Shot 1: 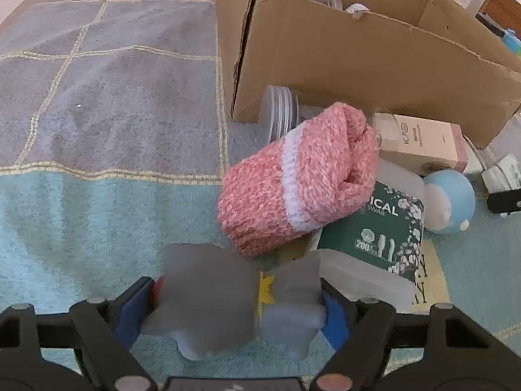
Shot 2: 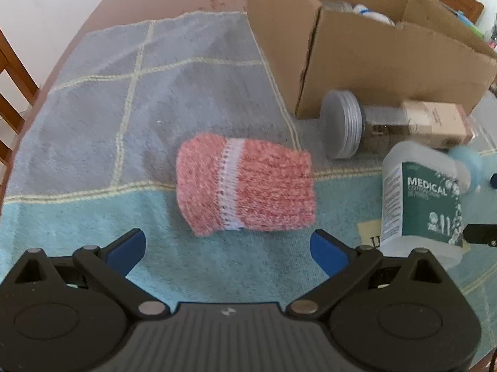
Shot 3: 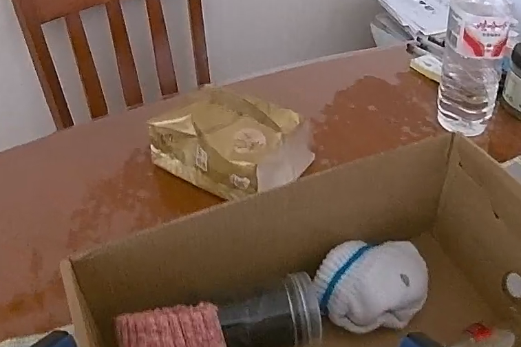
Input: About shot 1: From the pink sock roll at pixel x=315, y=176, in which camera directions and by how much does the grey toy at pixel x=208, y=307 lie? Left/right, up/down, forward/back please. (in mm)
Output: Left: 43 mm, down: 49 mm and back: 16 mm
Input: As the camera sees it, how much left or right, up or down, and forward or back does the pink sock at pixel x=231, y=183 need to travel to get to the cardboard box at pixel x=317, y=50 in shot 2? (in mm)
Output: Right: 60 mm, up: 91 mm and forward: 15 mm
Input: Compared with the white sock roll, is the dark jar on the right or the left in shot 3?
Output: Left
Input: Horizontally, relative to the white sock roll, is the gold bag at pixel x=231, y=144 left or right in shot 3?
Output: Left
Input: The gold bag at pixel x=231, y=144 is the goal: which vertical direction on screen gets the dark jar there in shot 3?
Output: Up
